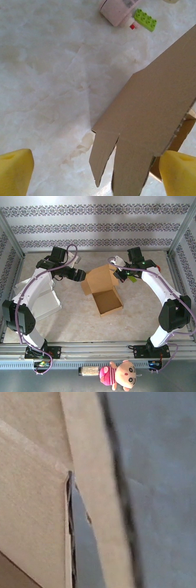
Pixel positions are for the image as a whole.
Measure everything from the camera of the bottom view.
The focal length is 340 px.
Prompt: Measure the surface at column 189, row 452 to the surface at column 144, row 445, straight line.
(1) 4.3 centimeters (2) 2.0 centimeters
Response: 1

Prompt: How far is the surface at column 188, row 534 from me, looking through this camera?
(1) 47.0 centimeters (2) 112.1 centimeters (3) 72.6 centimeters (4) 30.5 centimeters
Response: 4

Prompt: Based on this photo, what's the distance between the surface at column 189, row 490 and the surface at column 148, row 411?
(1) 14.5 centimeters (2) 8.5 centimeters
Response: 2

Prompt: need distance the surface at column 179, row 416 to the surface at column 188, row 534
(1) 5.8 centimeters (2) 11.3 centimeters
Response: 2

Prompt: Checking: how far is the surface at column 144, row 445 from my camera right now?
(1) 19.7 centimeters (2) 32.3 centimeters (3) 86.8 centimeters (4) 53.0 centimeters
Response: 2

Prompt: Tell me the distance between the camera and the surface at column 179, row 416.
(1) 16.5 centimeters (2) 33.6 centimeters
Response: 2

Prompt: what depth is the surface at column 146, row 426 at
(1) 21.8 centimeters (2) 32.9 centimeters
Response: 2

